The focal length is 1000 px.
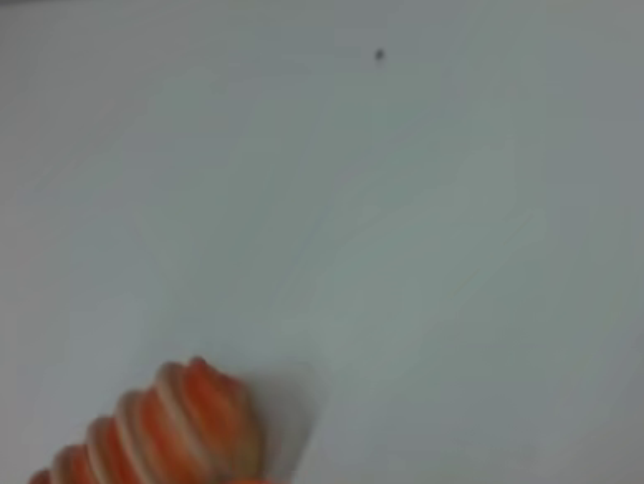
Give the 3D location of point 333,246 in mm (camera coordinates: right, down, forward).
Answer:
(5, 2, 431)

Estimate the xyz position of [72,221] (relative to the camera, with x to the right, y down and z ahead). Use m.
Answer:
(-0.142, -0.012, 0.575)

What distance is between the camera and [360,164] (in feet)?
1.47

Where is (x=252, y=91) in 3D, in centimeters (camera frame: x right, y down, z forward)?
(-3.7, -7.9, 53.3)

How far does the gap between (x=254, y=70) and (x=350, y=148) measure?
109mm

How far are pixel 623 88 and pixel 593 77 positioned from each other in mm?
16

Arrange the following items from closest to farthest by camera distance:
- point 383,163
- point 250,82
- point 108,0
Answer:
point 383,163 < point 250,82 < point 108,0

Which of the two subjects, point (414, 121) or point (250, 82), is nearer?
point (414, 121)

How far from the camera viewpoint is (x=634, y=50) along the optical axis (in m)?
0.39

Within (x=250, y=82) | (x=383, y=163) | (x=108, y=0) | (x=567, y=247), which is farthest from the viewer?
(x=108, y=0)

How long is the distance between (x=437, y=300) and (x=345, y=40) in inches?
7.14

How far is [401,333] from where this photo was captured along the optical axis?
1.249 ft

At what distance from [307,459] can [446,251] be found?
97 mm

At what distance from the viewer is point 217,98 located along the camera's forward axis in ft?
1.80

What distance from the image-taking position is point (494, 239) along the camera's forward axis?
14.89 inches

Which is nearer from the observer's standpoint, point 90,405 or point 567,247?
point 567,247

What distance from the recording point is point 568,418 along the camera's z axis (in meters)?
0.32

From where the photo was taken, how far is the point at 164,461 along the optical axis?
0.37m

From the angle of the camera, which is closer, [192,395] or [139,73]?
[192,395]

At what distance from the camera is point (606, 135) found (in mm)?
372

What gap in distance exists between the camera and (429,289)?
38.4 cm

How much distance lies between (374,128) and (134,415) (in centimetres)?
16.7

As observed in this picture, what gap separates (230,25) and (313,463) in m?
0.30
